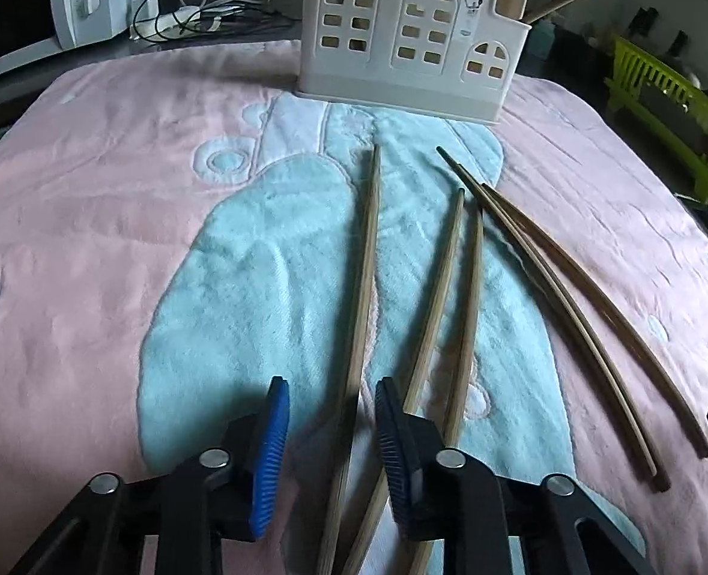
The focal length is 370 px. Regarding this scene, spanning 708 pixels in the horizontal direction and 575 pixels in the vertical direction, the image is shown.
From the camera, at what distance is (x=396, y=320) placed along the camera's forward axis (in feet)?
0.516

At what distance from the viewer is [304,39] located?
252 millimetres

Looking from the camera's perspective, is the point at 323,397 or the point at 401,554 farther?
the point at 323,397

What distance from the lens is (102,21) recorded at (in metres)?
0.404

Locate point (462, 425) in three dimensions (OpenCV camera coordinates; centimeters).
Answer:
(4.2, 5.3, 13.2)

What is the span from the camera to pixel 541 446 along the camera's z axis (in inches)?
5.10

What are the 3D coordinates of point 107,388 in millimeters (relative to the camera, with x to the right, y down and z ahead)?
(-93, 38, 114)

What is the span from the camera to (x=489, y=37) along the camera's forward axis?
243 mm

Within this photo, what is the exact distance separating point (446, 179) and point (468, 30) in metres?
0.142

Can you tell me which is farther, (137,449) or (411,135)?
(411,135)

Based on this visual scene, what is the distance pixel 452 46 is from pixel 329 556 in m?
0.335

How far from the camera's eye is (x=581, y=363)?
0.158 meters

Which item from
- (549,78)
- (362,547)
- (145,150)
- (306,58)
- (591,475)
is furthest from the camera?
(549,78)

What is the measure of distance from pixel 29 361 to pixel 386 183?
0.212 metres

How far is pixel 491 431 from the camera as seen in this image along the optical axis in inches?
5.21

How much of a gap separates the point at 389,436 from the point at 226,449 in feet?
0.137

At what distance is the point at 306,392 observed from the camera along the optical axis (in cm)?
13.1

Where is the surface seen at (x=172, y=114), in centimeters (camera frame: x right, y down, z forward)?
(-14.1, -13.8, 24.4)

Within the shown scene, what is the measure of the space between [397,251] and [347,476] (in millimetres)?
109

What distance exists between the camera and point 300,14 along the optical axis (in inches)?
24.65

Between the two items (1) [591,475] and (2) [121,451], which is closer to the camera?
(2) [121,451]

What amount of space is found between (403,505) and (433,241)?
144 mm

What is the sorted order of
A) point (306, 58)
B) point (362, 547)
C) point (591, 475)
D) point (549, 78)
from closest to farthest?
point (362, 547), point (591, 475), point (306, 58), point (549, 78)
